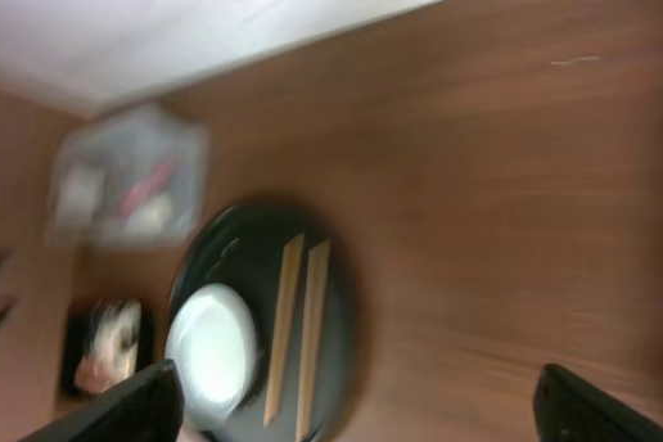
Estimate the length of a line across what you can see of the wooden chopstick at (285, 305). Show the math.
Physical size ≈ 24.2 cm
Edge pixels: (271, 420), (294, 237)
Apparent size = sqrt((294 - 271)^2 + (420 - 237)^2) = 184 px
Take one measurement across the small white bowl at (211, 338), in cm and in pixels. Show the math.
Physical size ≈ 18.5 cm
Edge pixels: (194, 295), (234, 407)
Apparent size = sqrt((234 - 194)^2 + (407 - 295)^2) = 119 px
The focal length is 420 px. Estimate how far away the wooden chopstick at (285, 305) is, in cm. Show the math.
Depth = focal length * physical size / apparent size = 420 * 24.2 / 184 = 55.2 cm
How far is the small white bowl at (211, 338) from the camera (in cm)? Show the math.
Depth = focal length * physical size / apparent size = 420 * 18.5 / 119 = 65.3 cm
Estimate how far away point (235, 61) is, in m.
0.711
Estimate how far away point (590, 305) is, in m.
0.368
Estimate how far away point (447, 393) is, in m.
0.426
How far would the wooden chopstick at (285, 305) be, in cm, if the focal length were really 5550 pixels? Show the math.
Depth = focal length * physical size / apparent size = 5550 * 24.2 / 184 = 729.9 cm
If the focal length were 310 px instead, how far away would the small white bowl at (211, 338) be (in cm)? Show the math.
Depth = focal length * physical size / apparent size = 310 * 18.5 / 119 = 48.2 cm
